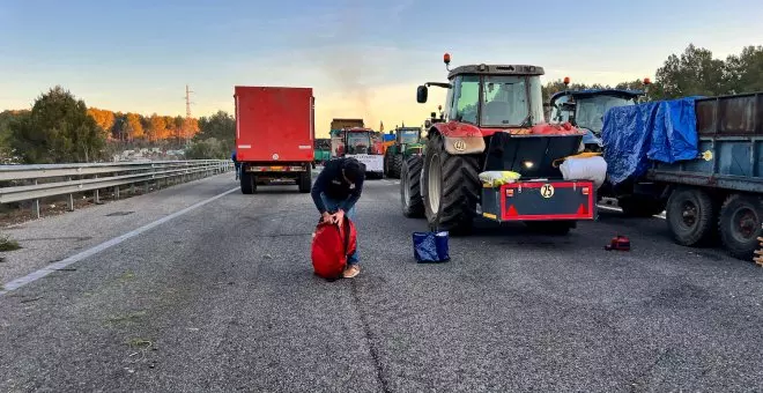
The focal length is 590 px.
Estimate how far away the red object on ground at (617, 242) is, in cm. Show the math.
Endpoints: (604, 246), (630, 247)
True span ≈ 34.3 cm
Span in the image = √((630 - 604)² + (247 - 246)²) = 26 px
Depth = focal length × true span / span in the image = 590 × 34.3 / 26 = 778.3 cm
